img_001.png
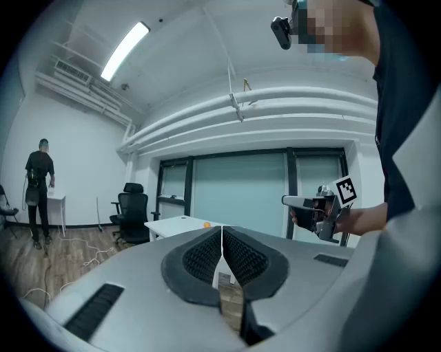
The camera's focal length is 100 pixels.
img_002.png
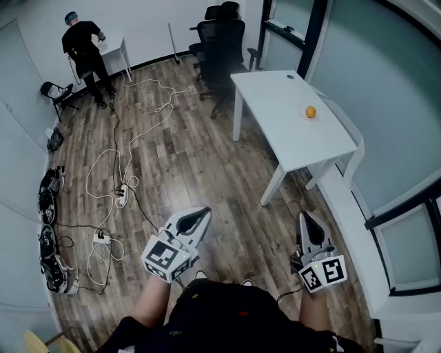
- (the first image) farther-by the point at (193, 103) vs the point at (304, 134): 2.5 ft
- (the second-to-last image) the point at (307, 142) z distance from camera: 3.7 ft
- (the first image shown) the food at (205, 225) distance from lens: 3.3 ft
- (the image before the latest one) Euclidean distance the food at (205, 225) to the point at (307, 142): 5.4 ft
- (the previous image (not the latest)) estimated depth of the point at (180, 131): 4.9 ft
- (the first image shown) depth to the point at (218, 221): 5.5 ft
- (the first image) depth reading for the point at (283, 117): 3.6 ft
